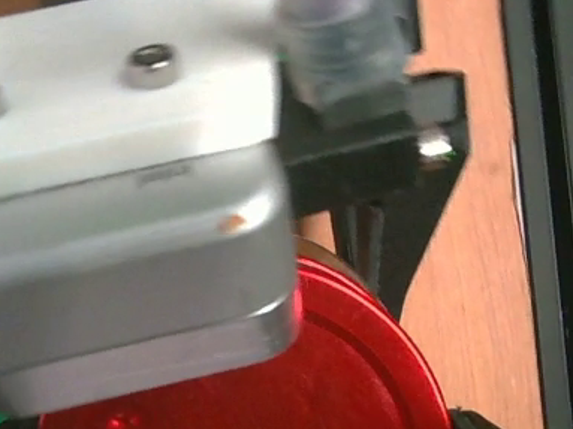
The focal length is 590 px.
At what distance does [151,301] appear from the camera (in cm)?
5.9

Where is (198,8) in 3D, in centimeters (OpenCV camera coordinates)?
(-1.1, -2.6, 7.4)

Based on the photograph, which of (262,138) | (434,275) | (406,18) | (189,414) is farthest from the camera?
(434,275)

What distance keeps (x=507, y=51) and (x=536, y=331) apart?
0.10 metres

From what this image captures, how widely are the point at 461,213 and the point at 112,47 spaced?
17.6 cm

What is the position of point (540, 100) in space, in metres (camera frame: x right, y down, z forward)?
(0.095, -0.042, 0.227)

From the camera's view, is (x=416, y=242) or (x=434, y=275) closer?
(x=416, y=242)

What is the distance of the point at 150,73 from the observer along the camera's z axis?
0.197 feet

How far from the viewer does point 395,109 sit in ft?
0.22

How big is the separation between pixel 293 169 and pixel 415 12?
7.6cm

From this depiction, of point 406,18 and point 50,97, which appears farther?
point 406,18

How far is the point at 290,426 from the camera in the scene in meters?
0.09

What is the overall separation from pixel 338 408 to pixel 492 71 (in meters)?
0.17

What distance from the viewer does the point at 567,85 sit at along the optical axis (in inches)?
8.97

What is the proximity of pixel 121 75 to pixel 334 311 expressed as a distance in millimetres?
44

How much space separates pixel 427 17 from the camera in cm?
22.4

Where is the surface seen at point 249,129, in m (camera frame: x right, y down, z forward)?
(-0.004, -0.008, 0.058)

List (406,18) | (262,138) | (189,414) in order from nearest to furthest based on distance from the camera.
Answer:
(262,138) < (189,414) < (406,18)

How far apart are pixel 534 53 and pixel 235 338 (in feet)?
0.67

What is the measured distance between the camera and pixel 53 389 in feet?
0.21

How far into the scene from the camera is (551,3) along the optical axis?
0.749 feet

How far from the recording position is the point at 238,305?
0.06m
